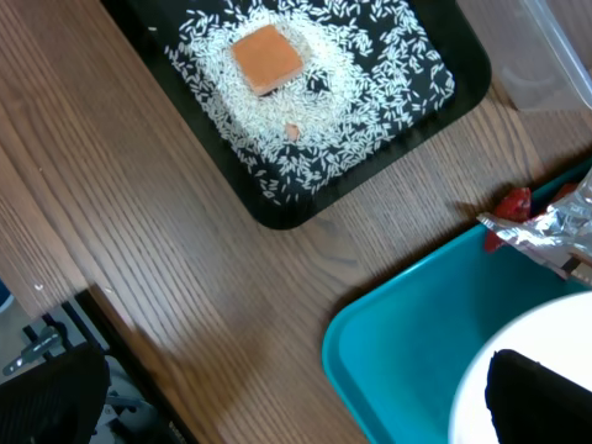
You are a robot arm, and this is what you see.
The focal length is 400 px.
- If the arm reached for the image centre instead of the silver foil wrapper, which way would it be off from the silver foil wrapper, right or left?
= left
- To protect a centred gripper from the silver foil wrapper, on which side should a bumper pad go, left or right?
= right
